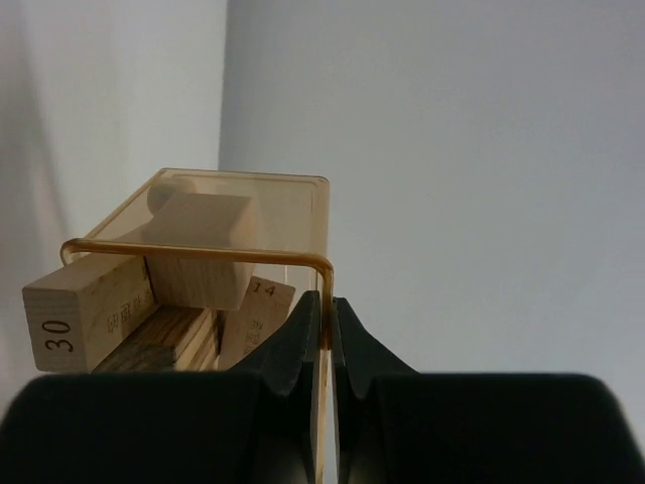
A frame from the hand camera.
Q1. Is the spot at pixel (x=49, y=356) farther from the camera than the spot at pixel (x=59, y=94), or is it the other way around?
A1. The spot at pixel (x=59, y=94).

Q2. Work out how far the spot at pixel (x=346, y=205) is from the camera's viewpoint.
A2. 59.6 cm.

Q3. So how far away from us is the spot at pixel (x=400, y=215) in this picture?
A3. 60.4 cm.

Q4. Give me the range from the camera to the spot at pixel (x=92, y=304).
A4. 10.5 cm.

